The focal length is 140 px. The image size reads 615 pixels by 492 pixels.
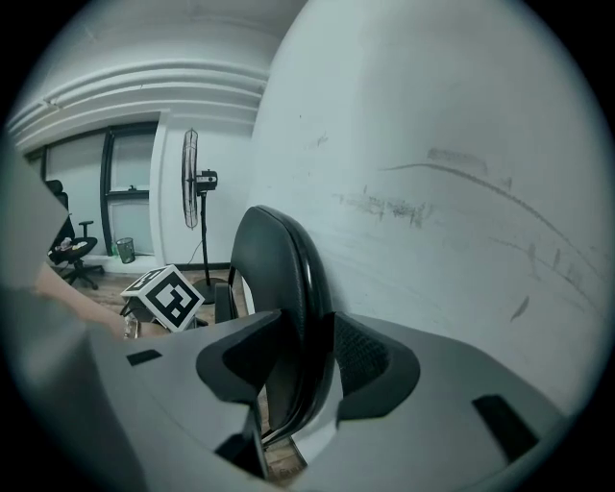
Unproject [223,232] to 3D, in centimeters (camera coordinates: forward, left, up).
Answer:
(157.2, 97.5, 12.3)

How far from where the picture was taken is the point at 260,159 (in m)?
0.61

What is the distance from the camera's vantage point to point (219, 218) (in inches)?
59.18

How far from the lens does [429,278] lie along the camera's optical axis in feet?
0.25

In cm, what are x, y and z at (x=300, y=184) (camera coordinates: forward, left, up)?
(24.0, 1.0, 9.9)

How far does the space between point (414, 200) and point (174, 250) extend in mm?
2044

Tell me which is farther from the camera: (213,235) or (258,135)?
(213,235)

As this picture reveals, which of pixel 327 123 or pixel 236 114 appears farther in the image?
pixel 236 114

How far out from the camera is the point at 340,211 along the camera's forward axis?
152 millimetres

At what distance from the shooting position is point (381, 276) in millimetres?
109

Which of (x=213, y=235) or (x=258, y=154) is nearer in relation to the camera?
(x=258, y=154)

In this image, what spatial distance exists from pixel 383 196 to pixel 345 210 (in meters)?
0.04

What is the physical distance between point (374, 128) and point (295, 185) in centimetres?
17.1

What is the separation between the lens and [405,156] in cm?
8.7

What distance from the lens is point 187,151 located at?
80.5 centimetres

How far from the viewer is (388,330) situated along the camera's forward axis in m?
0.07

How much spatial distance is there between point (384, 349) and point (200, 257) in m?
1.97
